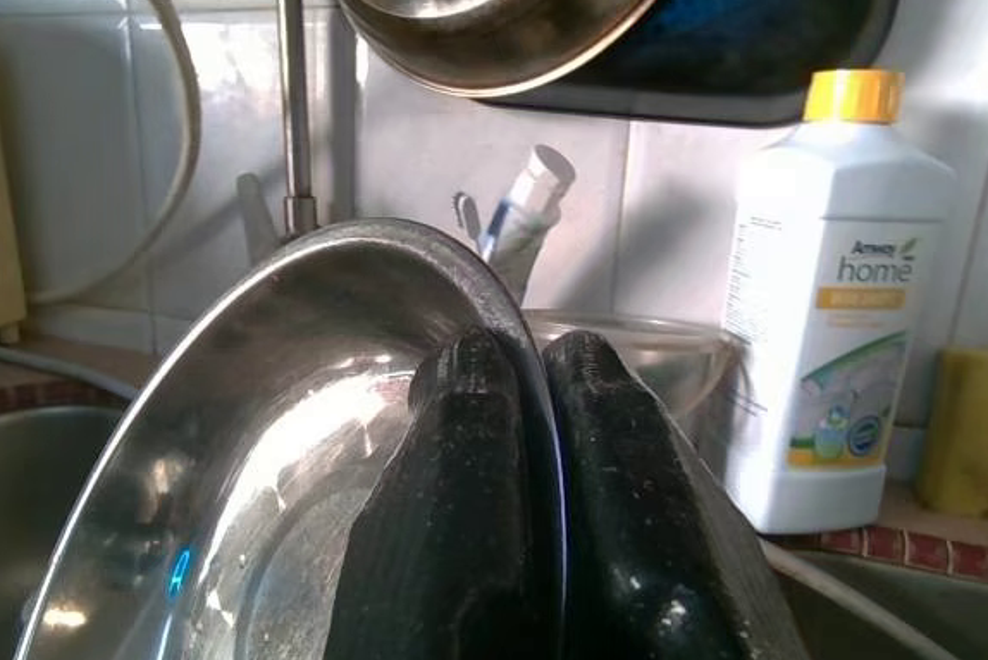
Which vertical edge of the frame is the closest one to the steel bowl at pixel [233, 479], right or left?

left

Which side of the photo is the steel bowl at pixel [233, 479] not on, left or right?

right

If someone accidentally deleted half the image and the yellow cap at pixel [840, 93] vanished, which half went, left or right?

right

